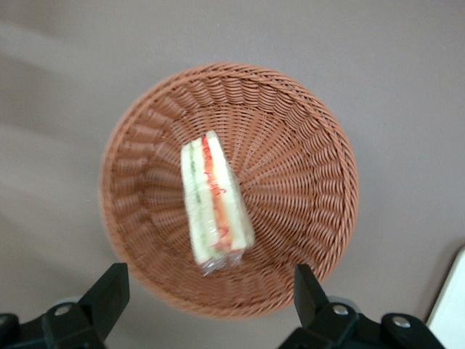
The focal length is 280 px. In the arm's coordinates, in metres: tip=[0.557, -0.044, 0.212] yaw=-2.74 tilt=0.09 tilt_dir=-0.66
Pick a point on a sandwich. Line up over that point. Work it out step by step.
Sandwich: pixel (214, 200)
Spot straight below the gripper: (224, 227)
Error right in the picture ≈ -0.010 m
Error up in the picture ≈ 0.023 m
Picture right, in the arm's axes = (cos(yaw), sin(yaw)) = (cos(-2.74), sin(-2.74)) = (-0.920, -0.391)
Picture up, in the arm's axes = (-sin(yaw), cos(yaw)) = (0.391, -0.920)
Move = error right × picture right + error up × picture up = -0.010 × (-0.920, -0.391) + 0.023 × (0.391, -0.920) = (0.018, -0.017) m
Goal = tip + move = (0.557, -0.044) + (0.018, -0.017) = (0.575, -0.061) m
Length of the move = √(0.018² + (-0.017)²) = 0.025 m
Lined up to begin with (within 0.02 m)? 0.025 ≥ 0.02, so no
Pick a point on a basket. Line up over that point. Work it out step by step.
Basket: pixel (305, 145)
Spot straight below the gripper: (224, 227)
Error right in the picture ≈ 0.094 m
Error up in the picture ≈ 0.074 m
Picture right, in the arm's axes = (cos(yaw), sin(yaw)) = (cos(-2.74), sin(-2.74)) = (-0.920, -0.391)
Picture up, in the arm's axes = (-sin(yaw), cos(yaw)) = (0.391, -0.920)
Move = error right × picture right + error up × picture up = 0.094 × (-0.920, -0.391) + 0.074 × (0.391, -0.920) = (-0.058, -0.105) m
Goal = tip + move = (0.557, -0.044) + (-0.058, -0.105) = (0.499, -0.149) m
Length of the move = √((-0.058)² + (-0.105)²) = 0.120 m
Lined up to begin with (within 0.02 m)? 0.120 ≥ 0.02, so no
